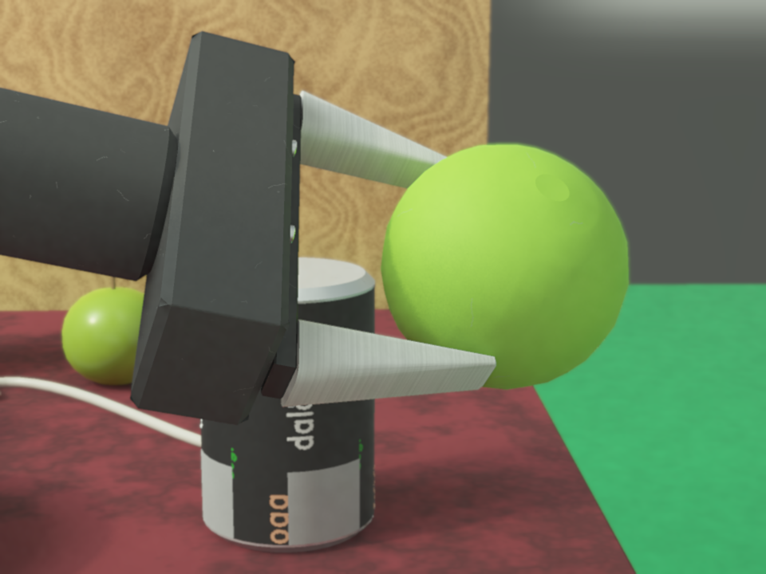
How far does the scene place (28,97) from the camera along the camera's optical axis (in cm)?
31.4

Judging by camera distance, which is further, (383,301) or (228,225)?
(383,301)

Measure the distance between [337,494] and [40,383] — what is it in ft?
0.930

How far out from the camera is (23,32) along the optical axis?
0.994 metres

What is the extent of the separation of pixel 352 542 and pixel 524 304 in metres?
0.209

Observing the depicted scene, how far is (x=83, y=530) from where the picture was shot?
0.508m

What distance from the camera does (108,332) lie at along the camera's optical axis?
0.685 m

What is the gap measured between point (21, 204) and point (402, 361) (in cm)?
10.6

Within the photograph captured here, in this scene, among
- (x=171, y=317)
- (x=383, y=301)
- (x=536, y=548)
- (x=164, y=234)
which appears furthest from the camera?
(x=383, y=301)

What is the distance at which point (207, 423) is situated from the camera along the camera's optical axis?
1.608 feet

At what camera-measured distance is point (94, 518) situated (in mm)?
520

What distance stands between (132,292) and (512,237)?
1.402 ft

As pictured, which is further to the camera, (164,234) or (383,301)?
(383,301)

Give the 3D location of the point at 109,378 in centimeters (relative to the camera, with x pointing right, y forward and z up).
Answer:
(-15.9, 69.7, -5.3)

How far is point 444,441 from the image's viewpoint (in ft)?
2.034

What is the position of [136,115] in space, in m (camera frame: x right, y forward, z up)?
(-0.209, 1.011, 0.145)

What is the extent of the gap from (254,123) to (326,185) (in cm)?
69.7

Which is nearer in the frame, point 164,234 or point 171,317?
point 171,317

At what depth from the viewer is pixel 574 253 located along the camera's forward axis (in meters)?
0.325

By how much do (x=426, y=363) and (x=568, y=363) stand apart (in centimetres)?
4.6

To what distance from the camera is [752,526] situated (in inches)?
104.74

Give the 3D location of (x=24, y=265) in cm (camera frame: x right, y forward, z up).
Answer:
(-31.0, 103.5, 1.8)

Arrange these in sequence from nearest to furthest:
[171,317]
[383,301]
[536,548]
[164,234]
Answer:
[171,317] < [164,234] < [536,548] < [383,301]
